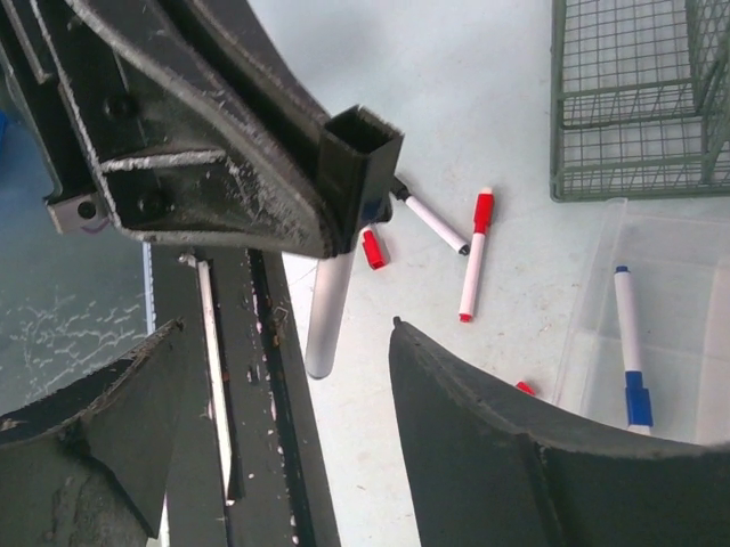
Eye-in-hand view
**If the red marker seen at (486, 198) were moved to the opposite side of the gripper, would it then be to the right of the gripper from the camera's view?**
no

**On which side of the blue marker seen at (637, 393), left or right as the camera sees it, should a brace go so it doesn't tip when the gripper pushes it sideways?**
right

**If the red marker seen at (486, 198) stays put and the blue marker seen at (637, 393) is nudged sideways toward it, is the blue marker seen at (637, 393) nudged right or left?**
left

